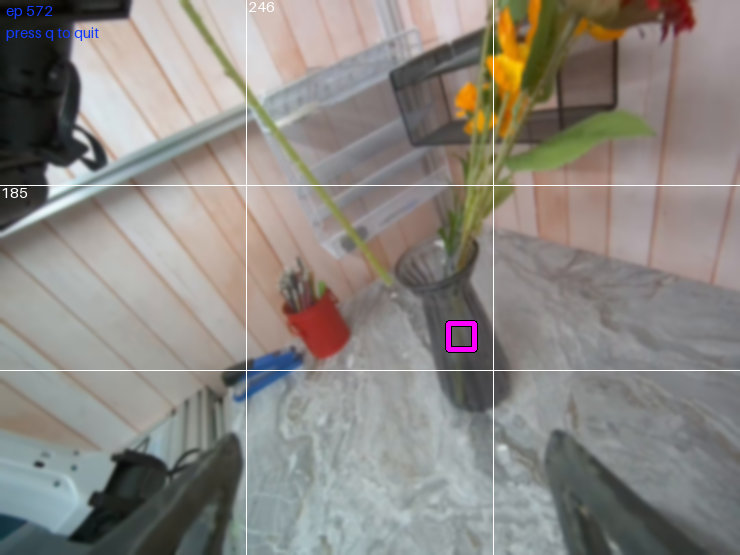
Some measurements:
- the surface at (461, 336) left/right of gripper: right
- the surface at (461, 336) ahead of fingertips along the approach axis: 23.4 centimeters
